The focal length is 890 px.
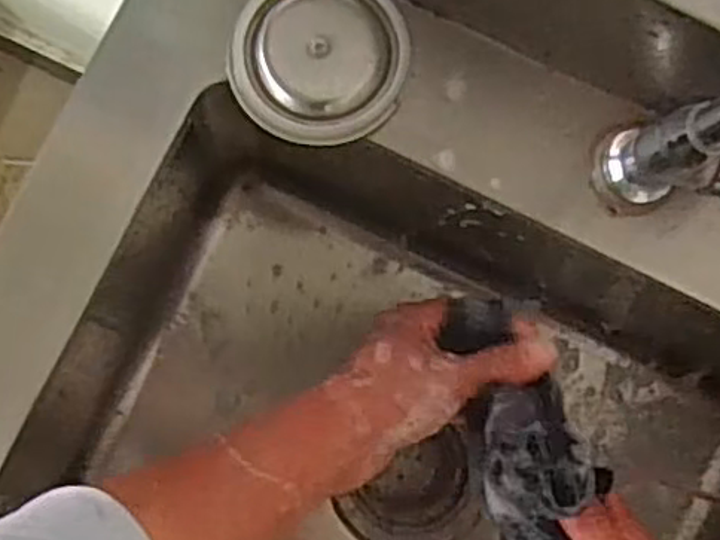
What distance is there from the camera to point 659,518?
61.8 centimetres

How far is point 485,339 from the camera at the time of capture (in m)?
0.469

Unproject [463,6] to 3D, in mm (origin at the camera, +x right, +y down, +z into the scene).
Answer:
(49, -124, 420)

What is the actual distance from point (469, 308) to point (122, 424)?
0.820 ft

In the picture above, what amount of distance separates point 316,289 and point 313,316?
18 millimetres

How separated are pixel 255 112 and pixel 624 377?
1.129ft

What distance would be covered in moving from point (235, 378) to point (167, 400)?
0.047 metres

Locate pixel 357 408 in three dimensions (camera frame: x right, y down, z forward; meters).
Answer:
(-0.001, 0.063, 0.409)

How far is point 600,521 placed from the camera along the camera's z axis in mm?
420

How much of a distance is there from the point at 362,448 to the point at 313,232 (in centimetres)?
22.7

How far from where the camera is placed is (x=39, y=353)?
1.307 ft

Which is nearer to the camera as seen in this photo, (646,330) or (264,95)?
(264,95)

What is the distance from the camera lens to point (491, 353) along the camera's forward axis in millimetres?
450

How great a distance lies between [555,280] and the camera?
610 millimetres

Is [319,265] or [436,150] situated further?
[319,265]

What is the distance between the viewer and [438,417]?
426 mm

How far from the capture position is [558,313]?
0.614 metres

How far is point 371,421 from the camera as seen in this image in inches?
16.20

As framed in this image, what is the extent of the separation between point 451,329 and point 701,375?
0.239m

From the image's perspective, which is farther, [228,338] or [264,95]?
[228,338]

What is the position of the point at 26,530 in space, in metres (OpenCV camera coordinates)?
(-0.113, 0.088, 0.302)
